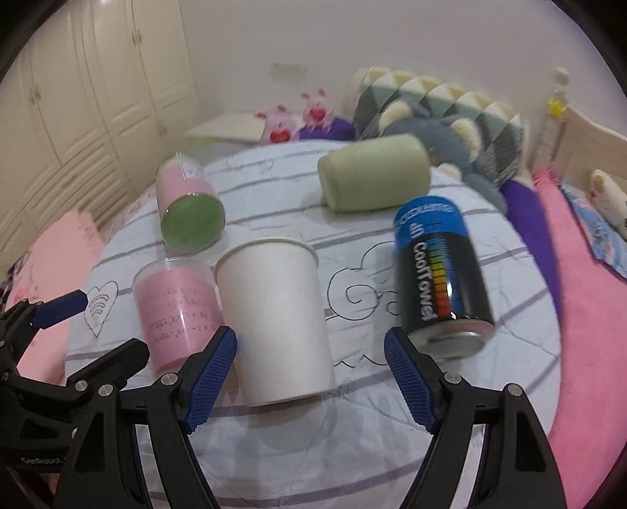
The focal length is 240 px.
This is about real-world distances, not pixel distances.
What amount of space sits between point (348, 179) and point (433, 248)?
108 millimetres

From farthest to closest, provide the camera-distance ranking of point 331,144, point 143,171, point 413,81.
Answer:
point 143,171 > point 413,81 > point 331,144

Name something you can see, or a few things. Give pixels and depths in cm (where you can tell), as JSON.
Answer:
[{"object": "white paper cup", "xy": [280, 321], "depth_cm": 11.9}, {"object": "round quilted table", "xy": [522, 352]}]

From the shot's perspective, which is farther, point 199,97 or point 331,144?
point 199,97

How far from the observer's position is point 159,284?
0.131 m

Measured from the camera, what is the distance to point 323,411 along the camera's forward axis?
5.29 inches

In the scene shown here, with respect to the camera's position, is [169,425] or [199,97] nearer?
[169,425]

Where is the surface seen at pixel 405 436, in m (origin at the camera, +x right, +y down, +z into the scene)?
(0.060, 0.106, 0.117)

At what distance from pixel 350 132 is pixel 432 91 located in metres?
0.376

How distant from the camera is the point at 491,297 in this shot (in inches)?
6.71

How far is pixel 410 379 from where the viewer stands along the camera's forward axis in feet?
0.265

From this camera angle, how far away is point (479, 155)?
581 mm

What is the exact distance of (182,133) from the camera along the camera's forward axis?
150.1 centimetres

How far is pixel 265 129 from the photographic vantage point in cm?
59.4

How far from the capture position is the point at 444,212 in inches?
6.04

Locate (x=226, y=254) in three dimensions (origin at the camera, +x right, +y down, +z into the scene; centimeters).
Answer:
(-4.9, -0.8, 13.8)

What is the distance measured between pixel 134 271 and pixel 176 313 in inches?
5.75

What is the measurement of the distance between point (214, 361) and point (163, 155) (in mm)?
1966
